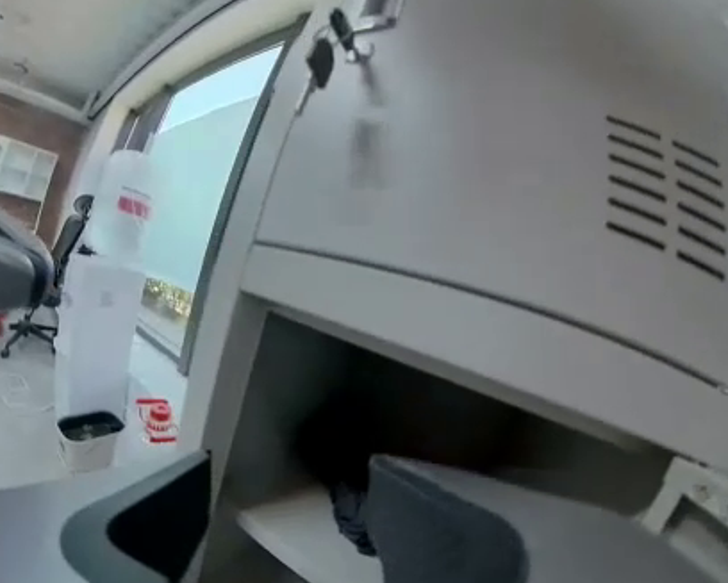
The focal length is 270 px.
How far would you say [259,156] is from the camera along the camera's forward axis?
0.164 metres

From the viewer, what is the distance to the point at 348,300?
5.01 inches

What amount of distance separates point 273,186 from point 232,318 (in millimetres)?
87

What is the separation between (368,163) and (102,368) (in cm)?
129.4

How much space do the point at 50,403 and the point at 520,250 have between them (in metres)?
1.907

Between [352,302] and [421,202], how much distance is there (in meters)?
0.055

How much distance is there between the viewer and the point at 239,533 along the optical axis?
7.75 inches

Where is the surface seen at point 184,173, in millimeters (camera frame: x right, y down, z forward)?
(-1155, -841, 1494)

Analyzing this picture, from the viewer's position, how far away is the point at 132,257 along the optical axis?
2.864ft

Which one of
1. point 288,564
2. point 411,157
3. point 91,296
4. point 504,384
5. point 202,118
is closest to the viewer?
point 504,384

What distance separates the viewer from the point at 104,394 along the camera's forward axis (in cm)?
76.4

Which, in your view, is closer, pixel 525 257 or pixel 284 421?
pixel 525 257

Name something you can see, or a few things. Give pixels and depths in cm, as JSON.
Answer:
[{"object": "shelf", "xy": [293, 539], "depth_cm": 18.2}]

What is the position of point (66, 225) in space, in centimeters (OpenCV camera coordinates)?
(-213.0, -58.4, 122.2)

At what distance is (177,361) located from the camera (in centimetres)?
118.9

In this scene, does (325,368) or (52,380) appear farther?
(52,380)

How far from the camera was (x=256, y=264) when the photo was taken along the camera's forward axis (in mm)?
150

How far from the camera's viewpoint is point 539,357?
0.098 meters
